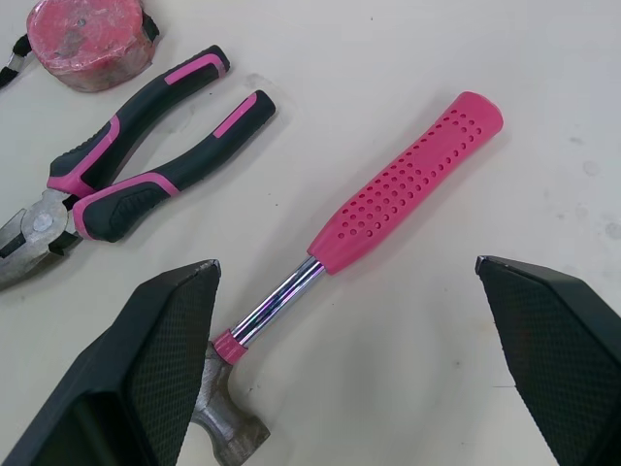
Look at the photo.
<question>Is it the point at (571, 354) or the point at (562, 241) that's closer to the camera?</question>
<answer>point at (571, 354)</answer>
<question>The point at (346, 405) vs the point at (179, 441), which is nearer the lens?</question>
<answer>point at (179, 441)</answer>
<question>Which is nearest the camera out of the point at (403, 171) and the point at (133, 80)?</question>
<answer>point at (403, 171)</answer>
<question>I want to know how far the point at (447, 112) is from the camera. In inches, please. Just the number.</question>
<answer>6.5</answer>
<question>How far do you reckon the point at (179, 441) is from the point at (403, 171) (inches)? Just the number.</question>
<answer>4.9</answer>
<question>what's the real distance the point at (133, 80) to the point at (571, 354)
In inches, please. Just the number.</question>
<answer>8.6</answer>
